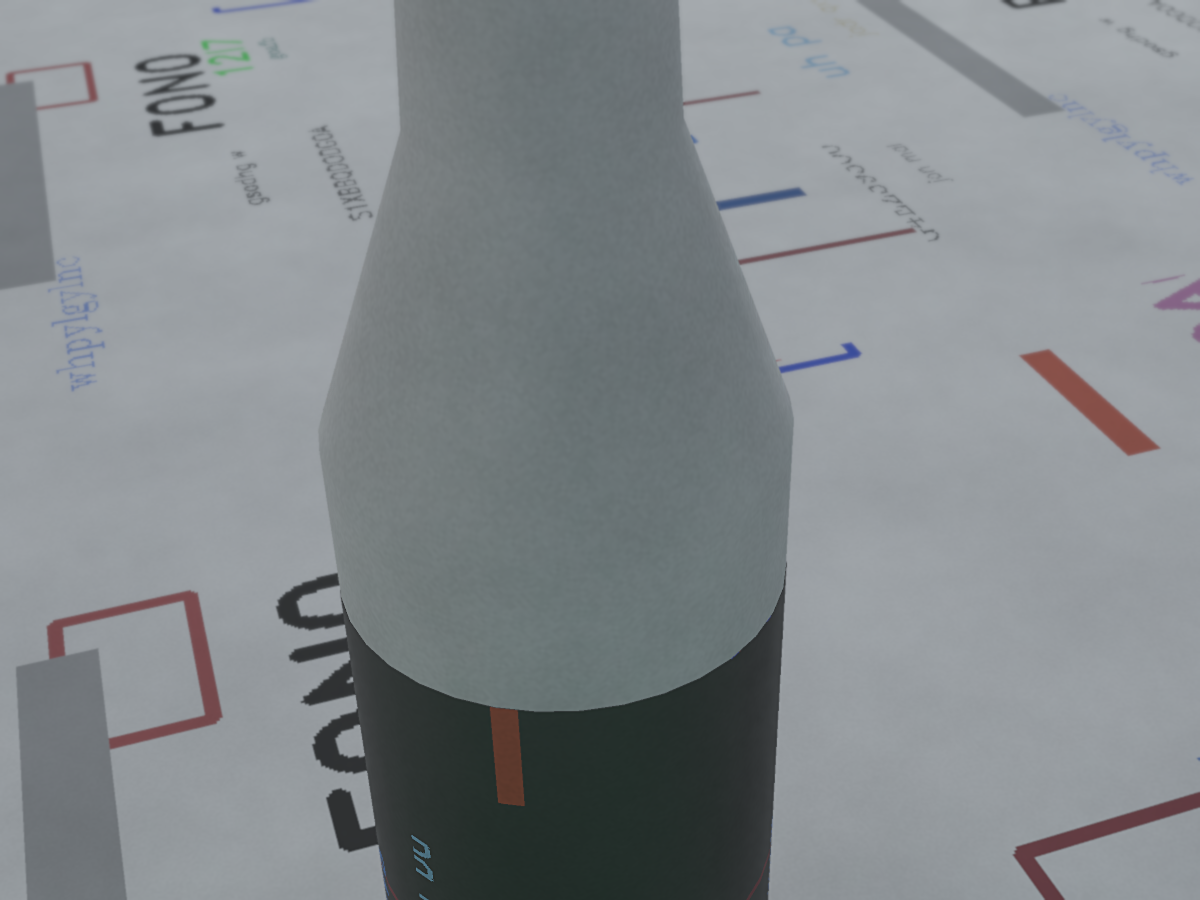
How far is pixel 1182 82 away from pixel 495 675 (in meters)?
0.549

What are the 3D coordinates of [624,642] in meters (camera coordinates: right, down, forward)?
(0.003, 0.022, 0.184)

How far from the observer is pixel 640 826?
203 mm

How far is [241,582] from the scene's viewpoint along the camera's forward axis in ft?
1.288

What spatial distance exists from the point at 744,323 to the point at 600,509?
0.095ft

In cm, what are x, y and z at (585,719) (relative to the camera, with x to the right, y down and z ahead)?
(-0.2, 3.2, 19.0)

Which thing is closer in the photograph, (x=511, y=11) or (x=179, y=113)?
(x=511, y=11)

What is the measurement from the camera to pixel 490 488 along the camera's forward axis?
0.174 meters

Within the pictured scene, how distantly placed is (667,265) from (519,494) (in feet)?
0.098

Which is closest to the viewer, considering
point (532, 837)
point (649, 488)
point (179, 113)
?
point (649, 488)

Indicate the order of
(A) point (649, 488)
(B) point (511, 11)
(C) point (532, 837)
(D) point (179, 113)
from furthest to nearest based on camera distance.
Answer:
(D) point (179, 113) > (C) point (532, 837) > (A) point (649, 488) > (B) point (511, 11)

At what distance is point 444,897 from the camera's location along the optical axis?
21.6 cm

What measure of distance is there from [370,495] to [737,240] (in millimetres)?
370

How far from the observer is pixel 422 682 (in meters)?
0.193

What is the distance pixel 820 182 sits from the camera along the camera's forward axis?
0.573 m

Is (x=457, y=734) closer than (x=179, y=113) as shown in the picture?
Yes

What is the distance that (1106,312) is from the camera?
0.492 meters

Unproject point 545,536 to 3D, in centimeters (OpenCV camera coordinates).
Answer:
(-0.6, 1.0, 17.5)

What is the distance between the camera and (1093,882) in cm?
31.0

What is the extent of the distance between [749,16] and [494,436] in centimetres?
58.5

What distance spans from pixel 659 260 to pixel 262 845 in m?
0.197

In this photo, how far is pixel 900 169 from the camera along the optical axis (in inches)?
22.87
